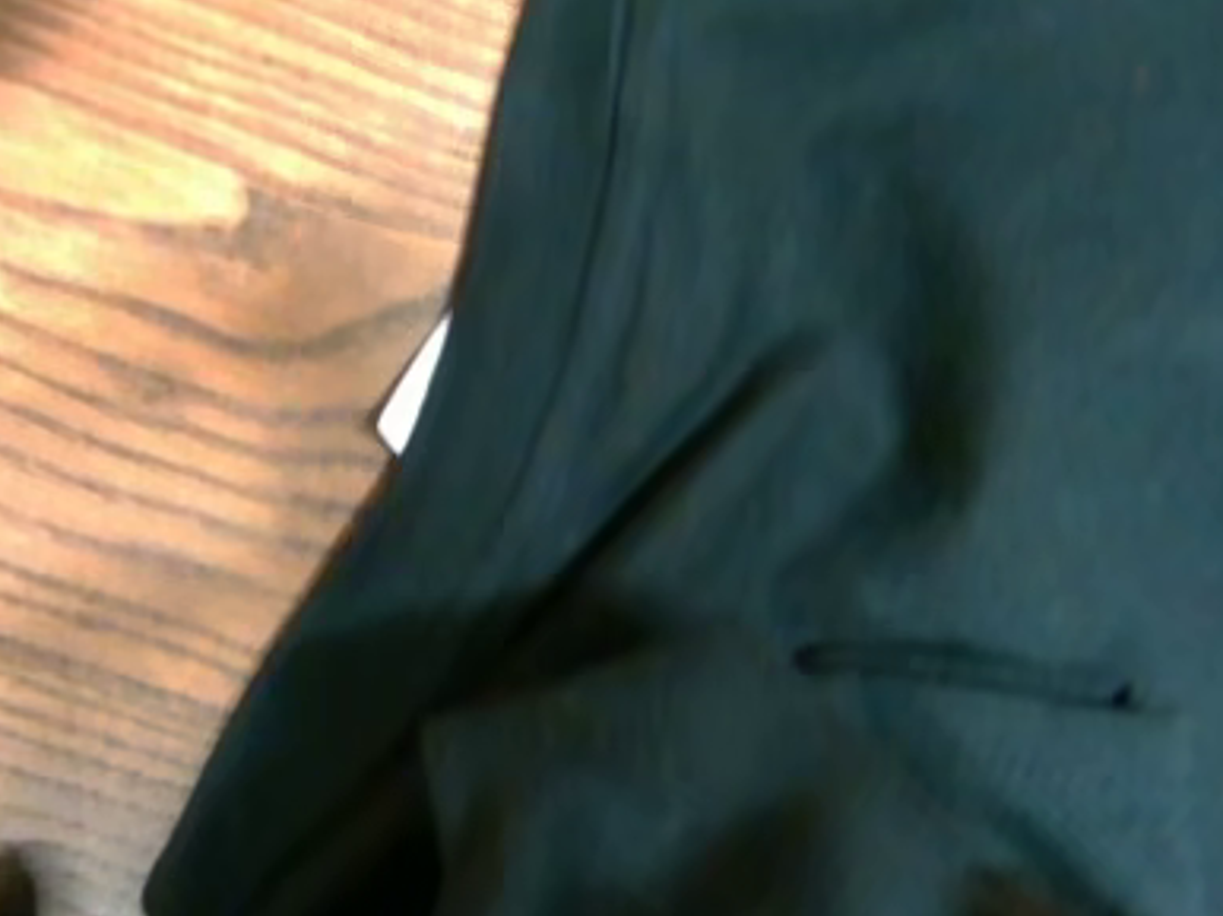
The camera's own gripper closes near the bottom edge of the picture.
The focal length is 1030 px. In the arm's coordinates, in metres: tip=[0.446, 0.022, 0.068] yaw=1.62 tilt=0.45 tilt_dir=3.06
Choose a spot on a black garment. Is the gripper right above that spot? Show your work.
Black garment: at (929, 553)
Spot straight below the gripper: (476, 753)
Gap right in the picture: about 0.074 m
Gap up in the picture: about 0.031 m
Picture right, in the arm's axes = (cos(yaw), sin(yaw)) = (cos(1.62), sin(1.62)) = (-0.049, 0.999)
Picture up, in the arm's axes = (-sin(yaw), cos(yaw)) = (-0.999, -0.049)
Move = gap right * picture right + gap up * picture up = 0.074 * (-0.049, 0.999) + 0.031 * (-0.999, -0.049) = (-0.035, 0.072) m
Goal = tip + move = (0.446, 0.022) + (-0.035, 0.072) = (0.411, 0.094) m
Distance to move = sqrt((-0.035)^2 + 0.072^2) = 0.080 m
Lined up (within 0.02 m)? 0.080 >= 0.02, so no
